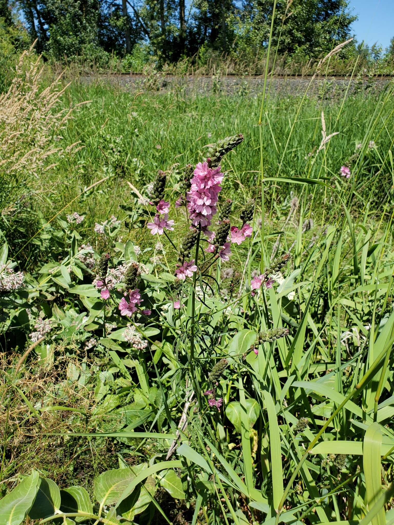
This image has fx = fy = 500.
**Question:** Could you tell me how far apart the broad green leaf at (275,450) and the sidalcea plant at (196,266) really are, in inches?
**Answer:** 11.1 in

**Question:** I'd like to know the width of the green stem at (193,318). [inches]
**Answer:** 0.2 in

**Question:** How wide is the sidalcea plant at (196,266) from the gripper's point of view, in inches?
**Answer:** 11.4 in

